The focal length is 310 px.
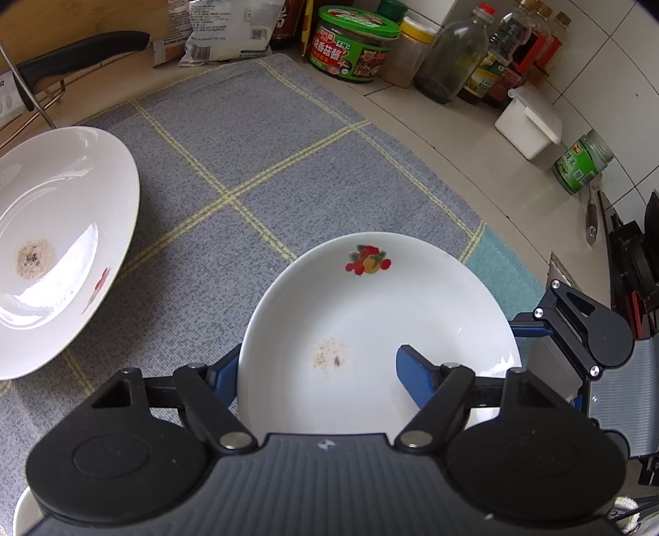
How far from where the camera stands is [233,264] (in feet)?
0.596

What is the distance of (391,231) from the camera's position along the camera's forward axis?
9.09 inches

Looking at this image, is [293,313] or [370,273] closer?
[293,313]

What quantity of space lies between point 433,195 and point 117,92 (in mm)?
336

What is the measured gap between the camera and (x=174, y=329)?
0.155 metres

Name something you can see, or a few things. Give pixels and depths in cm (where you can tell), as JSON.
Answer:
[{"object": "green-lidded jar", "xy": [354, 45], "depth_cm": 27.3}, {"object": "white lidded box", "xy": [529, 123], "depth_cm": 35.6}, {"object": "small green jar", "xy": [581, 163]}, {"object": "desk", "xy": [473, 164], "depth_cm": 32.5}, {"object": "grey checked cloth", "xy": [263, 164], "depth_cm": 22.2}]

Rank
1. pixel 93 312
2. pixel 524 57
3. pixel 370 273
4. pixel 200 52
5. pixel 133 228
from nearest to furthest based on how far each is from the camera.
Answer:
pixel 93 312 < pixel 133 228 < pixel 370 273 < pixel 200 52 < pixel 524 57

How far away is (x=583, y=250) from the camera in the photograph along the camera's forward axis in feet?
1.186

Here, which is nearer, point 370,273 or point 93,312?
point 93,312

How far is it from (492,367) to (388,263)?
0.098 m

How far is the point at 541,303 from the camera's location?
0.188 m

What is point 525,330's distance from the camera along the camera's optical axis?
0.182m

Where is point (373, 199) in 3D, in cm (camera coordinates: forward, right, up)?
(24.0, 3.7, 6.2)

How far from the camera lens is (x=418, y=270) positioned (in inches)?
7.29

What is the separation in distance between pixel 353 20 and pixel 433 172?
20.2 cm

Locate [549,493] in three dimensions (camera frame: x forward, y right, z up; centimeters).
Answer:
(3.4, 4.0, -3.9)

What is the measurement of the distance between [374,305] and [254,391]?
0.292 ft

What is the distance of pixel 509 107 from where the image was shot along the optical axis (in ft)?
1.209
